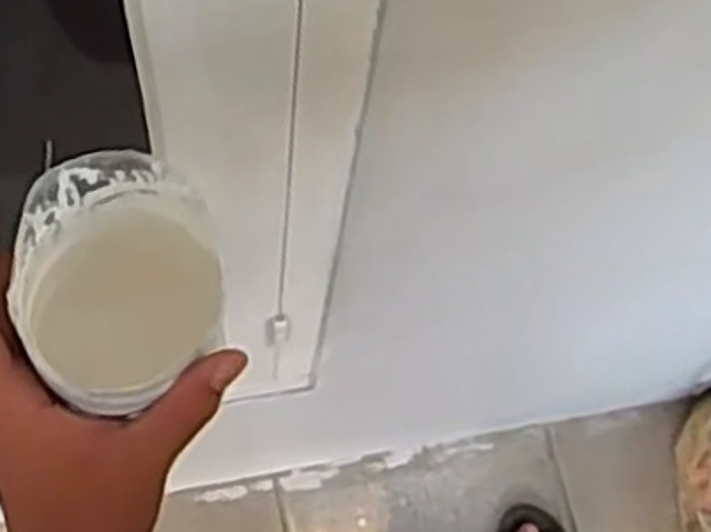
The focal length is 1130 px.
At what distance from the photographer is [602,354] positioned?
1.717 meters

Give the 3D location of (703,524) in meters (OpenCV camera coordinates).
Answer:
(0.469, 0.347, 1.614)

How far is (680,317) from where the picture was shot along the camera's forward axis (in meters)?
1.668

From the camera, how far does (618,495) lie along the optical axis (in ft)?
5.668

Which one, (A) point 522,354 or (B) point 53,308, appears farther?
(A) point 522,354

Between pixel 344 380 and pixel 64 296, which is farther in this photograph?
pixel 344 380

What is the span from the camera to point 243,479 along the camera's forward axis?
1.695 m

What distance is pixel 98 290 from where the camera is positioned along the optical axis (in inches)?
18.69

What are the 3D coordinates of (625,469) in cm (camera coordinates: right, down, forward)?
(39.7, 29.8, 174.6)

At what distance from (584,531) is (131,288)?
134.4 centimetres

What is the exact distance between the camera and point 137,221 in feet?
1.539

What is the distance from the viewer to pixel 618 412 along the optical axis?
1761mm

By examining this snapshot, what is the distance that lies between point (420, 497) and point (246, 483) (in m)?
0.255

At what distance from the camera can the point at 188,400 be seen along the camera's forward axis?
447 millimetres

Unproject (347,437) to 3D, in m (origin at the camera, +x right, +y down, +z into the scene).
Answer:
(-0.014, 0.255, 1.726)

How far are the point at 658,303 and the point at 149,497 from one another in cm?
130.9

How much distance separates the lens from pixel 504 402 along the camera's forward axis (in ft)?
5.759

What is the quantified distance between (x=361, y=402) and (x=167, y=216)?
1.284 m

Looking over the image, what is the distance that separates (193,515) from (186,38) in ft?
3.989

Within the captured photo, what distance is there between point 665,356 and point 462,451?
0.328 metres
